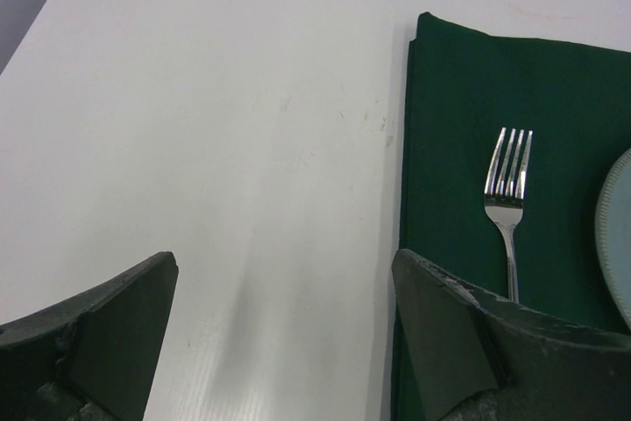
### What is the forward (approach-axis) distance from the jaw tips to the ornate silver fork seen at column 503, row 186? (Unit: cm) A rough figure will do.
10 centimeters.

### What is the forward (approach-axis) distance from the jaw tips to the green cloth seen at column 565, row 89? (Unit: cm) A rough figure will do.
18 centimeters.

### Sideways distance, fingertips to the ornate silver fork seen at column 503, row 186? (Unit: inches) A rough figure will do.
Right 6 inches.

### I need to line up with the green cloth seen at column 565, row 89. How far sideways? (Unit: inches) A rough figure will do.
Right 9 inches.

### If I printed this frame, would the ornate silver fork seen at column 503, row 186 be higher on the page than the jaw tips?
Yes.

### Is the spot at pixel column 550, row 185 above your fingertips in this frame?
Yes.

